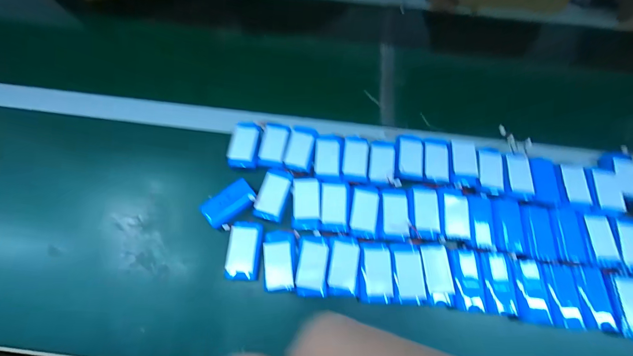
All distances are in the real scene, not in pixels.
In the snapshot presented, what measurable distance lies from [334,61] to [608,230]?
46.4 cm

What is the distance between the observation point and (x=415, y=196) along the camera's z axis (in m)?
0.37

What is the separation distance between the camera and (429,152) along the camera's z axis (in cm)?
38.9

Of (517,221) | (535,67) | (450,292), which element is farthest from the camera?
(535,67)

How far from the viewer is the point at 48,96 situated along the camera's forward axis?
554 millimetres

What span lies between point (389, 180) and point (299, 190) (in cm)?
11.8

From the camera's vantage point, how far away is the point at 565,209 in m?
0.37

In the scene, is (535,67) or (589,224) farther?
(535,67)

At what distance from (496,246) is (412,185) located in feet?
0.41

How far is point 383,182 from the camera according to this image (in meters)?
0.38

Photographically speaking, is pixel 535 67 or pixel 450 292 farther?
pixel 535 67

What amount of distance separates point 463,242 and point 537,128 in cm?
67.0

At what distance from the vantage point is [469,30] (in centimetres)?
59.6

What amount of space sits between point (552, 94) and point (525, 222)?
58.1cm

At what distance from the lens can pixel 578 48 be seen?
0.65 meters

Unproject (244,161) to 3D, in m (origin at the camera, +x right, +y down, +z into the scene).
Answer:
(-0.097, -0.022, 0.380)

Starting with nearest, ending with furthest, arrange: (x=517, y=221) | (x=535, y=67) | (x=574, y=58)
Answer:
(x=517, y=221)
(x=574, y=58)
(x=535, y=67)

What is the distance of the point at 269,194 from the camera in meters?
0.36

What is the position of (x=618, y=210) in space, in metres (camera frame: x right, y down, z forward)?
(0.385, 0.042, 0.361)

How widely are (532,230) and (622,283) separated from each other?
0.11 m

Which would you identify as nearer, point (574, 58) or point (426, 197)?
point (426, 197)

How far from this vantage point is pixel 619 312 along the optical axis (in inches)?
12.61

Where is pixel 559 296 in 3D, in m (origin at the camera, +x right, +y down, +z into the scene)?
(0.287, 0.140, 0.333)
